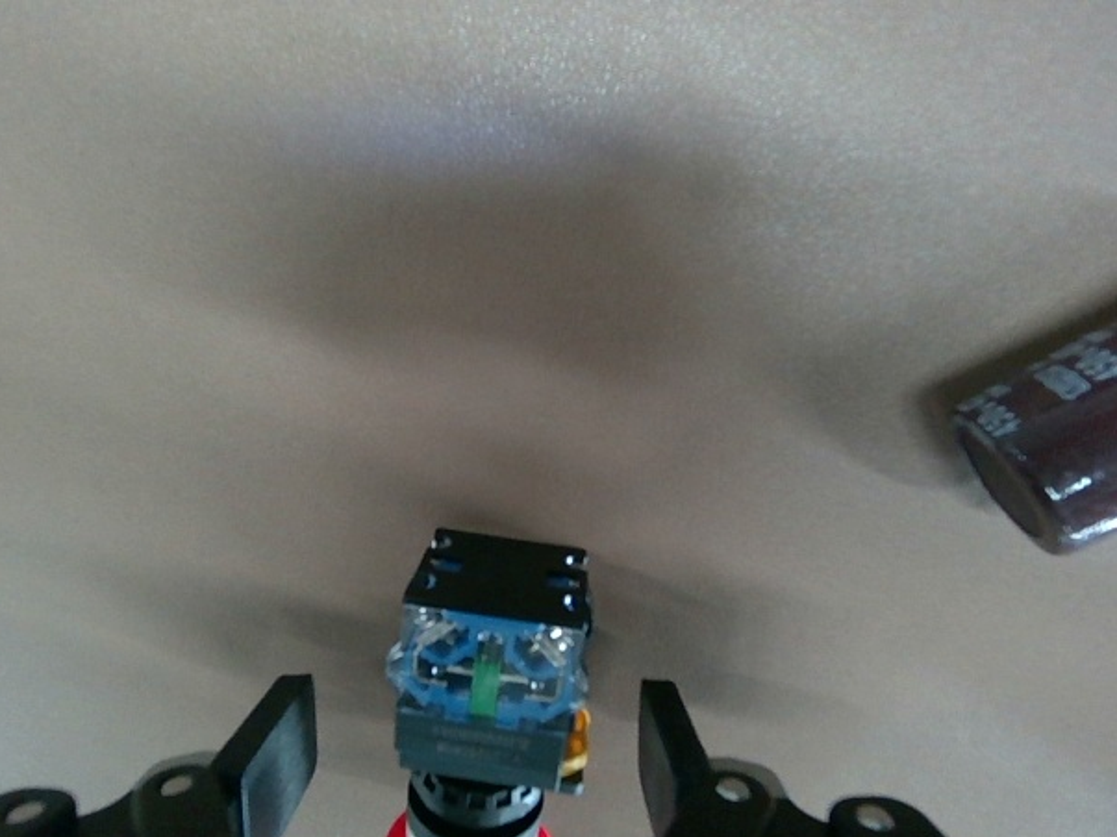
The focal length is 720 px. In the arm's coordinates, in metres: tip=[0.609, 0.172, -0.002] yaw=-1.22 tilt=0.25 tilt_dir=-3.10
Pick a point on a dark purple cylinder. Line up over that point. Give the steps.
Dark purple cylinder: at (1036, 434)
Spot straight below the gripper: (481, 708)
Gap right in the picture ≈ 0.092 m
Gap up in the picture ≈ 0.075 m
Picture right, in the arm's axes = (cos(yaw), sin(yaw)) = (cos(-1.22), sin(-1.22)) = (0.344, -0.939)
Picture up, in the arm's axes = (-sin(yaw), cos(yaw)) = (0.939, 0.344)
Move = gap right × picture right + gap up × picture up = 0.092 × (0.344, -0.939) + 0.075 × (0.939, 0.344) = (0.102, -0.061) m
Goal = tip + move = (0.609, 0.172) + (0.102, -0.061) = (0.711, 0.111) m
Length of the move = √(0.102² + (-0.061)²) = 0.119 m
Lined up before moving (within 0.02 m)? 0.119 ≥ 0.02, so no
